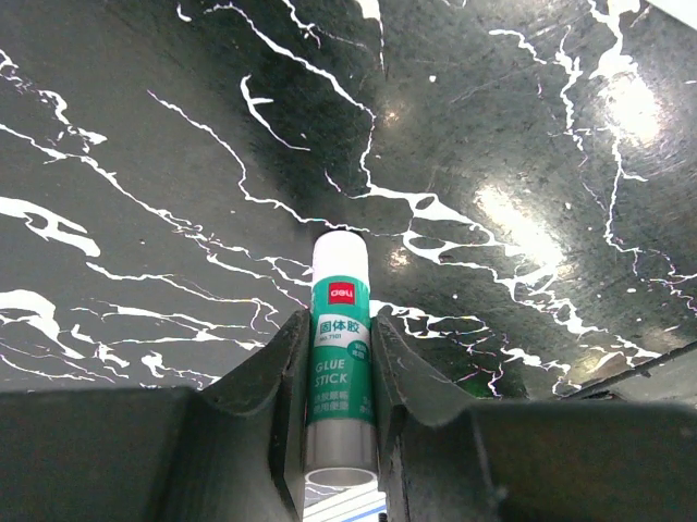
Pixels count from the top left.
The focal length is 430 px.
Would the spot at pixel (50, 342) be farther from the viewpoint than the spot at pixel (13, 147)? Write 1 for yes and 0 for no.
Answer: 1
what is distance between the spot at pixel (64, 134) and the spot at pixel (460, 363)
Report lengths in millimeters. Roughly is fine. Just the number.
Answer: 203
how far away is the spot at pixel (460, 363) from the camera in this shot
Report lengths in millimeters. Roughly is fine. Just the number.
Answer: 232
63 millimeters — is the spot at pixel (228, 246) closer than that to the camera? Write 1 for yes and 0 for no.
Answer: 0
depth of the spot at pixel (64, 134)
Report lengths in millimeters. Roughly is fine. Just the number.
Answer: 119
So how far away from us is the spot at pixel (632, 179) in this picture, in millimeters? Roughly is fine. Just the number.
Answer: 148
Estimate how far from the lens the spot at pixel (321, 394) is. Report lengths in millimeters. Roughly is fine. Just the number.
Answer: 112
